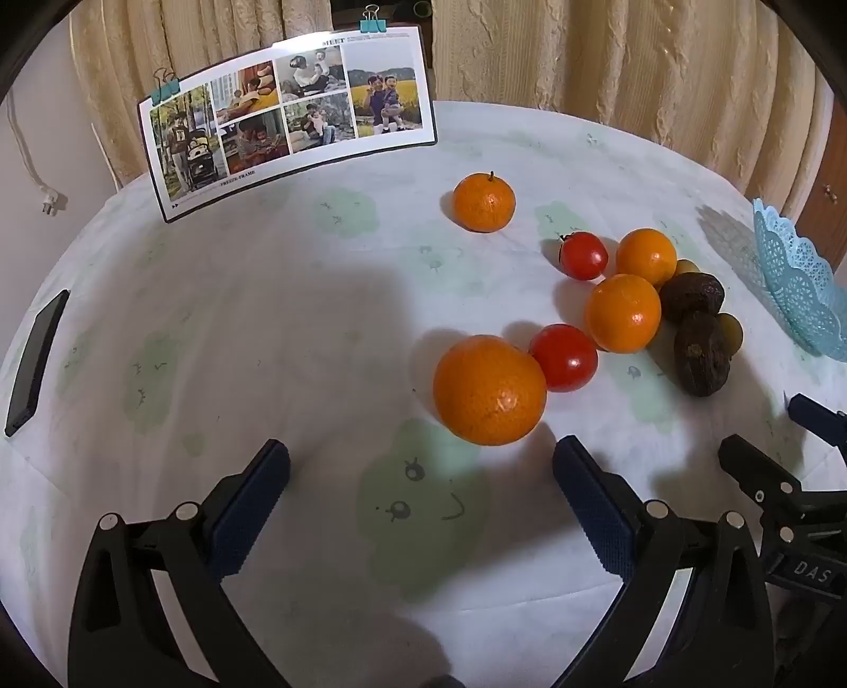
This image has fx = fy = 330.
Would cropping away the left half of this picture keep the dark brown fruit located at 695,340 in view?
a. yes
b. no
a
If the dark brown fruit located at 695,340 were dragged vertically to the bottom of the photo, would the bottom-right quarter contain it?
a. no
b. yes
b
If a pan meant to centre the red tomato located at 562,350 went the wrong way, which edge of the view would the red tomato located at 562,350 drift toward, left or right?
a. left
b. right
b
